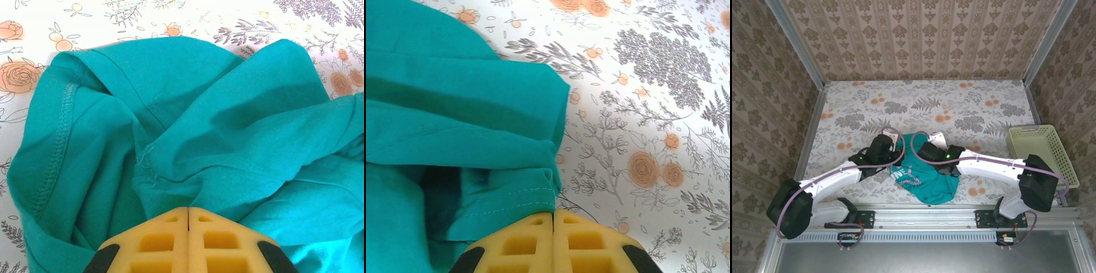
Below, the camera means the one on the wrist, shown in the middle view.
What is the distance between the camera and the spot at pixel 525,94? Answer: 17 cm.
Distance from the spot at pixel 583,74 to the spot at pixel 470,62? Answer: 12 cm.
From where this photo was taken, how far away is the spot at pixel 554,15? Answer: 25 cm.
Give me the depth of the spot at pixel 716,182. Answer: 27 cm.
How far into the scene is the spot at pixel 583,74, counting from the camera? Answer: 24 cm.
What's the depth to the spot at pixel 582,40? Answer: 25 cm.
What's the range from the camera to the spot at pixel 659,145? Answer: 25 cm.
